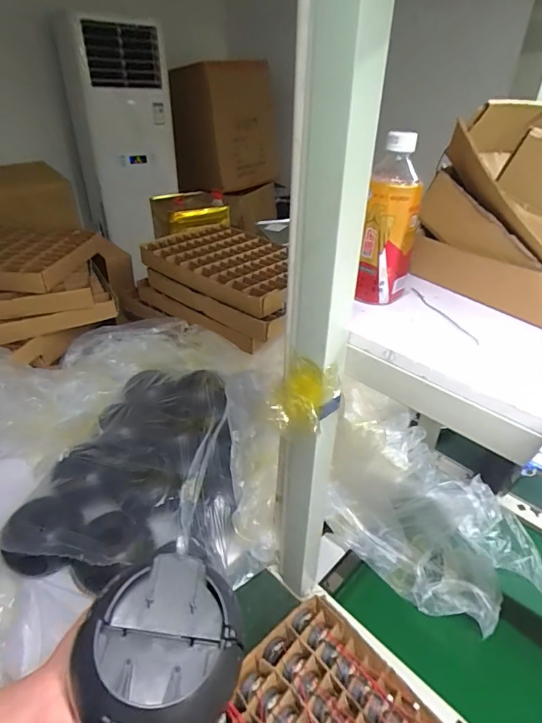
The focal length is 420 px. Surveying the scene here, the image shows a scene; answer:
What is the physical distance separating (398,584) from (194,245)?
98.5cm

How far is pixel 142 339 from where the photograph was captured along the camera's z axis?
110.2 centimetres

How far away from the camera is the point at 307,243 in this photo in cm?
39.9

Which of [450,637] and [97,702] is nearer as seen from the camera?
[97,702]

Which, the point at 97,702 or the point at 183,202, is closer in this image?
the point at 97,702

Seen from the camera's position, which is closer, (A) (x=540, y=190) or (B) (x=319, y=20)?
(B) (x=319, y=20)

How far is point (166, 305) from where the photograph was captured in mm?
1224

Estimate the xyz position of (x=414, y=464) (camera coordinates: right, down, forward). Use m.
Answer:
(0.301, 0.217, 0.876)

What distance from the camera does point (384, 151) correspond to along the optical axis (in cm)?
44.0

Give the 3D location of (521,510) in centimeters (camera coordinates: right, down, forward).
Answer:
(52.7, 31.4, 87.7)

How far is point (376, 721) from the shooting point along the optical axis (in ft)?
1.77

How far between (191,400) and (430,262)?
615mm

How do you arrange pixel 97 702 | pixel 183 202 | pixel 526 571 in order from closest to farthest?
pixel 97 702 < pixel 526 571 < pixel 183 202

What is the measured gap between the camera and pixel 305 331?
45.6 cm

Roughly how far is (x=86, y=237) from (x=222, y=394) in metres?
0.69

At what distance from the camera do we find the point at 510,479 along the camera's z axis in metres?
0.90

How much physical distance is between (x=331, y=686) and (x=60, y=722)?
0.39 metres

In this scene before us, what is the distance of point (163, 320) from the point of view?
1.15 metres

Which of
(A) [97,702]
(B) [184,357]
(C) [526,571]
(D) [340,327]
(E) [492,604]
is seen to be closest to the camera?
(A) [97,702]

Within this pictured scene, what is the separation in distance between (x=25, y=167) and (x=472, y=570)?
6.301 feet

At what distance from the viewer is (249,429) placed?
0.74 m

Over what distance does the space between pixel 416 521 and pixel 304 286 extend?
58.9cm

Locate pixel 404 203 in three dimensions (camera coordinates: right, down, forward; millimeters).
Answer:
(142, -168, 444)
